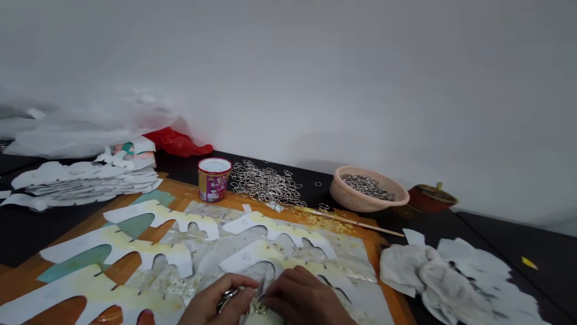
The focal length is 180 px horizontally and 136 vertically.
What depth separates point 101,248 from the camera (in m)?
0.22

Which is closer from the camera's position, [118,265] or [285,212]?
[118,265]

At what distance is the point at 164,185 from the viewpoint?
0.40 meters

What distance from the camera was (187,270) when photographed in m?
0.24

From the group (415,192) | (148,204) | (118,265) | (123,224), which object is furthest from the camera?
(415,192)

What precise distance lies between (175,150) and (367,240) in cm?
60.4

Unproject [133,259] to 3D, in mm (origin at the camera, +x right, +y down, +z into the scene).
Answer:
(-253, 215, 226)

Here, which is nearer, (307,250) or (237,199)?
(307,250)

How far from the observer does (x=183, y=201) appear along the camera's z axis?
369mm

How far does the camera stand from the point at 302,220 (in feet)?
1.43

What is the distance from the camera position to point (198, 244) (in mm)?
288

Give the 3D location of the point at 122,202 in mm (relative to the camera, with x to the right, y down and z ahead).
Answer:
(-367, 119, 310)

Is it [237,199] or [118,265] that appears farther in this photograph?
[237,199]

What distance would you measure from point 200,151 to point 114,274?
439 mm

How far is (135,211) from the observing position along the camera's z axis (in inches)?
11.63

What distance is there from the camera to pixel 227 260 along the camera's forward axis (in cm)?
28.1

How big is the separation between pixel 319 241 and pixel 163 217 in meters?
0.34

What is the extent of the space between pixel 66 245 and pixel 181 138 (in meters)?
0.43

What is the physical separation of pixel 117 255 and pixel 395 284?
0.50 m

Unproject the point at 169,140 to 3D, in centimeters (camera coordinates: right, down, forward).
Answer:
(-36.3, -9.1, 47.7)

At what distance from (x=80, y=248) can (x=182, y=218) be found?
0.17 meters

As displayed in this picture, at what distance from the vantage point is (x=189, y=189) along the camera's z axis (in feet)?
1.36

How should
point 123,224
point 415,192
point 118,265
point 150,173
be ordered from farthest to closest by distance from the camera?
point 415,192 → point 150,173 → point 123,224 → point 118,265
